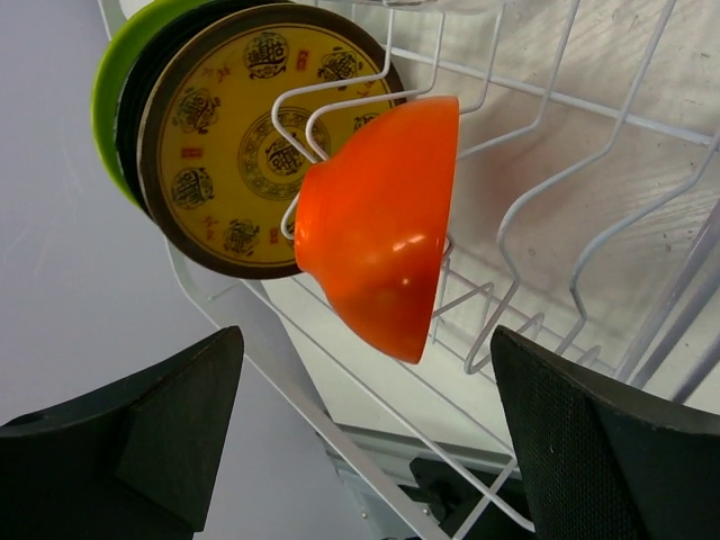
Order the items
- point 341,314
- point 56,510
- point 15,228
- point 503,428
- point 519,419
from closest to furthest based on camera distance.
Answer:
point 56,510 < point 519,419 < point 341,314 < point 503,428 < point 15,228

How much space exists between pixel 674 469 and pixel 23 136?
59.1 cm

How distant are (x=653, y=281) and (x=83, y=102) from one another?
57.5cm

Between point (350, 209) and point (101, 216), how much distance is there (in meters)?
0.444

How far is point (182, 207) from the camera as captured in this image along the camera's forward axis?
227mm

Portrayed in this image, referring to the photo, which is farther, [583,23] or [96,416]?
[583,23]

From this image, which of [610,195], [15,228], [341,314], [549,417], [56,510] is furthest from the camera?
[15,228]

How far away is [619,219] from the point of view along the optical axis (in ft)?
0.667

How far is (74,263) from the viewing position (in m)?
0.460

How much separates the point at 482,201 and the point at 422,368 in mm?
163

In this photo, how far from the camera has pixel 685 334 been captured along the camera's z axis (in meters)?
0.203

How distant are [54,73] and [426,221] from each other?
54.7 cm

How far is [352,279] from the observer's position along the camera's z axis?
15.1cm

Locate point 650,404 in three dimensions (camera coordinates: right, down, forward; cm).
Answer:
(5.7, 2.6, 8.8)

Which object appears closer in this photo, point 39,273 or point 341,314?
point 341,314

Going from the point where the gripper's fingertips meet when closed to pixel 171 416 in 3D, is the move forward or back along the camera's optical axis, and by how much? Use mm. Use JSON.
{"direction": "back", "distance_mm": 47}

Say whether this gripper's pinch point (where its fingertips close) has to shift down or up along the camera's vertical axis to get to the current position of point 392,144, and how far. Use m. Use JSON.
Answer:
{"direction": "up", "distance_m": 0.062}

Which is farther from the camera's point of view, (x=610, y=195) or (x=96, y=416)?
(x=610, y=195)

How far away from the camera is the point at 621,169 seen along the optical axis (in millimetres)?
193

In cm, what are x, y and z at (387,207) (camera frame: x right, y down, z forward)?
(0.6, -2.2, 14.0)

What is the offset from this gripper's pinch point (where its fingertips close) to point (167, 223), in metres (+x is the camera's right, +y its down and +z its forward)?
(-0.101, -0.045, 0.073)

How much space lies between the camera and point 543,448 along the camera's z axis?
116 millimetres

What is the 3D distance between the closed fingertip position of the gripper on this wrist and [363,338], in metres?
0.022

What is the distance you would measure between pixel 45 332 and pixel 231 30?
0.393 m

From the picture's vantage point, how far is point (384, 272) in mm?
143

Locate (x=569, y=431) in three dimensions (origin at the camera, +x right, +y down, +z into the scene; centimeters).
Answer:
(4.7, 3.6, 10.3)

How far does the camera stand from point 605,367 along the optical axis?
23.7 centimetres
